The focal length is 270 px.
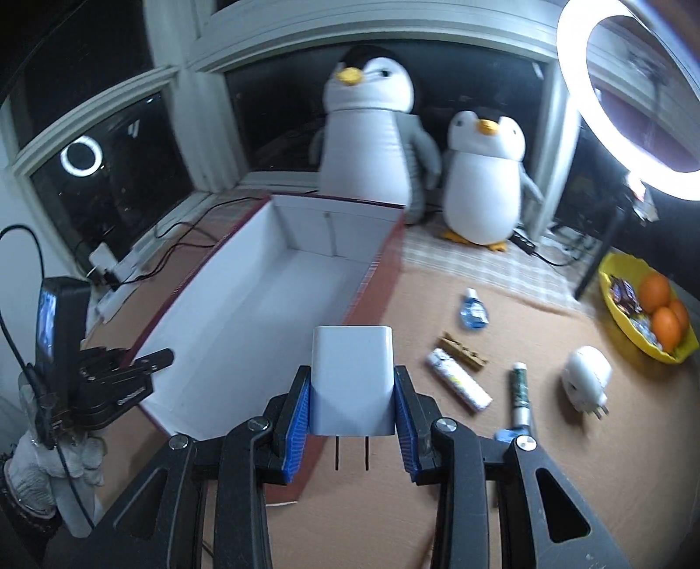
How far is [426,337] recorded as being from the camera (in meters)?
0.299

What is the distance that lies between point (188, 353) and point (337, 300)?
198mm

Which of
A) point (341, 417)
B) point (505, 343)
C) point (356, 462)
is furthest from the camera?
point (505, 343)

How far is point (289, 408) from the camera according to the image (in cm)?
8.5

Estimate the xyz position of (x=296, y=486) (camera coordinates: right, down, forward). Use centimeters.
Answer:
(-4.5, 14.8, 18.1)

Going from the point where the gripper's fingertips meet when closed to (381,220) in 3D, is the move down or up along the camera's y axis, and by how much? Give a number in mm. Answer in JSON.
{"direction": "up", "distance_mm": 136}

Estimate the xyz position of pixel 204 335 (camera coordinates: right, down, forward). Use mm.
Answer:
(-180, 38, 297)

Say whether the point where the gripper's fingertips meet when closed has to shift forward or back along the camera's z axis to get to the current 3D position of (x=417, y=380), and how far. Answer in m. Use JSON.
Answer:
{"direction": "forward", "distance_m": 0.138}

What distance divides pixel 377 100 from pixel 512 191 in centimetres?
22.1

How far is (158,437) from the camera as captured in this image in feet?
0.770

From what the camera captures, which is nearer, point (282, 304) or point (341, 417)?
point (341, 417)

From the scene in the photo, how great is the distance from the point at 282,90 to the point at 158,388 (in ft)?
1.845

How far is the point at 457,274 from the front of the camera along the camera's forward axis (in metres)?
0.357

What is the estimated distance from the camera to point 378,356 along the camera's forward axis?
11.1 centimetres

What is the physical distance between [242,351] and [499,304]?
0.330 m

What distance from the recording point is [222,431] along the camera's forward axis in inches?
9.56

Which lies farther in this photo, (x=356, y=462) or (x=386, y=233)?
(x=386, y=233)

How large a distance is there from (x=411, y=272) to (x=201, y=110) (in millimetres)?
591

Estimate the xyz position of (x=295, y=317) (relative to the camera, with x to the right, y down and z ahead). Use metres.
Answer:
(-0.069, 0.017, 0.330)

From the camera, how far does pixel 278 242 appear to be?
15.44 inches

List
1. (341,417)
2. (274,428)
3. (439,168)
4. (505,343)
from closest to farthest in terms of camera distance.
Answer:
(274,428), (341,417), (505,343), (439,168)

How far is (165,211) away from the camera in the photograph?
20.60 inches

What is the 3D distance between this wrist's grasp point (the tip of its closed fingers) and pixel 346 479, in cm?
14.9

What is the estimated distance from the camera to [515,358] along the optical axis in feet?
0.878

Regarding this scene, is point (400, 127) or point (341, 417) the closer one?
point (341, 417)

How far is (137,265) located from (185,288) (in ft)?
1.063

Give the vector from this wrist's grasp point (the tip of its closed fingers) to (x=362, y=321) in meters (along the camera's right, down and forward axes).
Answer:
(0.009, -0.021, 0.107)
